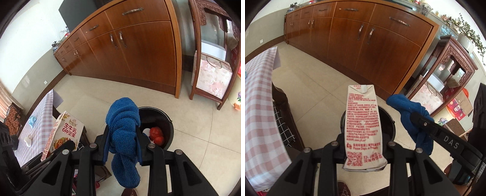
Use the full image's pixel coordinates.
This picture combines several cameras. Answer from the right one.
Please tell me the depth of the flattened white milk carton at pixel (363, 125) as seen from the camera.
7.9 cm
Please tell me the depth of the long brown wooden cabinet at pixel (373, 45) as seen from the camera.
56.0 cm
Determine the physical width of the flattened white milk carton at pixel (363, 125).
3.3 cm
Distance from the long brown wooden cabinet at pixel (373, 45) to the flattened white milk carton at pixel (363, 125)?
64.6 cm
